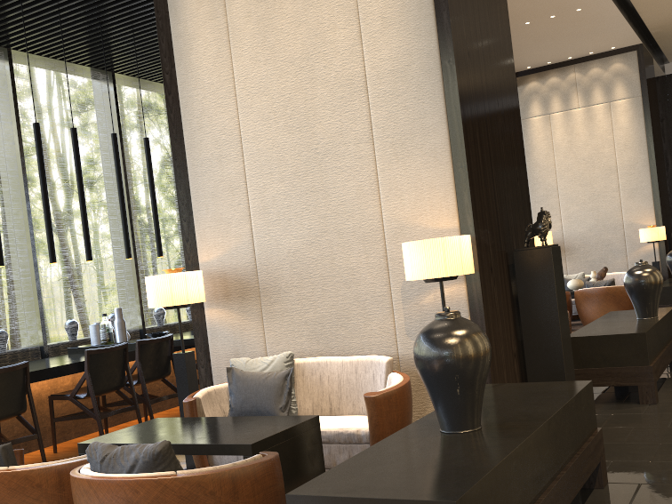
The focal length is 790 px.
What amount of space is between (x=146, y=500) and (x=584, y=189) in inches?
450

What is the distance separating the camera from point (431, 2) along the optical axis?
4.58 m

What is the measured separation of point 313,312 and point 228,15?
6.71 feet

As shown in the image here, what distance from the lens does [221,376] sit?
5406mm

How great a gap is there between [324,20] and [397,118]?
31.6 inches

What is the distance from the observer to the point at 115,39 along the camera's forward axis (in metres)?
8.45

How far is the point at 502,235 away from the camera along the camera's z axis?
4.93 m

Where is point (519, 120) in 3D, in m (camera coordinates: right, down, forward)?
(1.29, -0.92, 5.57)

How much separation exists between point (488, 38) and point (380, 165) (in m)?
1.16

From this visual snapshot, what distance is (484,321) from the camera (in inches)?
176

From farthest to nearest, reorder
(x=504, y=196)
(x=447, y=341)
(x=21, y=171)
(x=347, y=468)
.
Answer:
(x=21, y=171) > (x=504, y=196) > (x=447, y=341) > (x=347, y=468)

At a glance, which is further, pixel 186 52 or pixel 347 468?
pixel 186 52

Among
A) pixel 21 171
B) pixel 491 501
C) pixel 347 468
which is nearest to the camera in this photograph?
pixel 491 501

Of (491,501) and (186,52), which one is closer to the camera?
(491,501)

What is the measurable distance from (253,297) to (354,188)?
104cm

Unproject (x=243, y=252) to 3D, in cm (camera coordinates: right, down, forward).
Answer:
(-62, 0, 528)

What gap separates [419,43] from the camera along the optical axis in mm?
4625

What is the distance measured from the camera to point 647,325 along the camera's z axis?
5.98m

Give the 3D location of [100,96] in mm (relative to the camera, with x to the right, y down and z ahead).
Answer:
(-2888, -1907, 9756)

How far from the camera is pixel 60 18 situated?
766 centimetres

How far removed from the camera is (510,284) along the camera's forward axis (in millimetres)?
4965

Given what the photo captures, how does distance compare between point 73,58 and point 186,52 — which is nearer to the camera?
point 186,52

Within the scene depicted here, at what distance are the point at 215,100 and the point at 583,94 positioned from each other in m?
9.02
